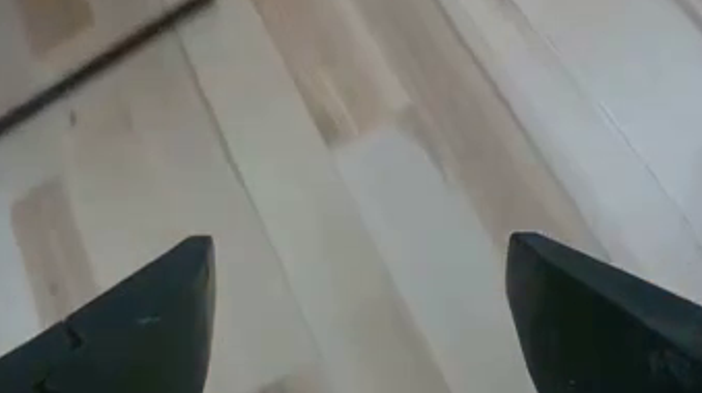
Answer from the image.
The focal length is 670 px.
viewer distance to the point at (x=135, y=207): 34.0 cm.
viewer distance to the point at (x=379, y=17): 31.8 cm.
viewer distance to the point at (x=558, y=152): 28.3 cm.
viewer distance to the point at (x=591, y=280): 8.8 cm.
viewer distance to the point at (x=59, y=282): 34.6 cm.
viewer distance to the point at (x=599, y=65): 28.5 cm.
